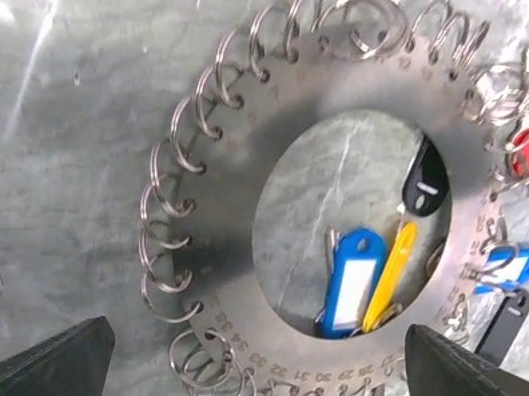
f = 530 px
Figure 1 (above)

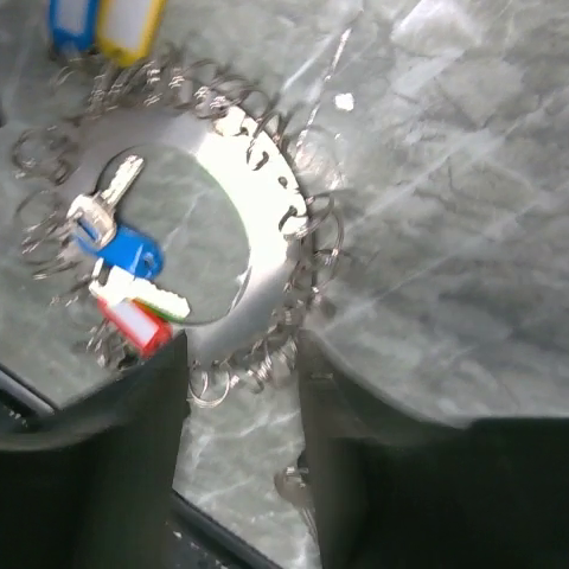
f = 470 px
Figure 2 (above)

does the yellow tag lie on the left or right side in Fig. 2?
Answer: left
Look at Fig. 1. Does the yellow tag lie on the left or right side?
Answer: right
